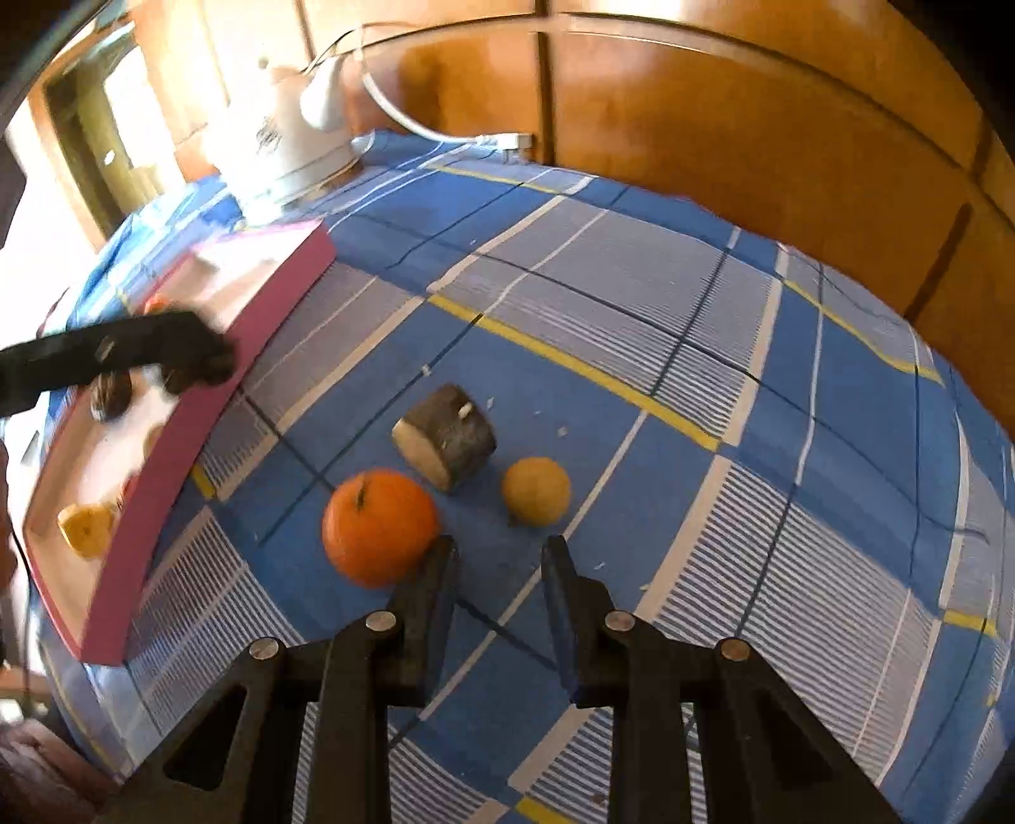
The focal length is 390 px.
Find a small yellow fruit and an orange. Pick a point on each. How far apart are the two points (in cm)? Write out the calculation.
Small yellow fruit: at (536, 492), depth ≈ 12.9 cm
Orange: at (379, 527), depth ≈ 10.8 cm
Gap across the image ≈ 4.8 cm
Depth gap = 12.9 - 10.8 = 2.1 cm
Total distance = sqrt(gap across the image^2 + depth gap^2) = sqrt(4.8^2 + 2.1^2) = 5.2 cm
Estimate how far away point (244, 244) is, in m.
0.23
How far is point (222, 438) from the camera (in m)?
0.17
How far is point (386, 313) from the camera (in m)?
0.20
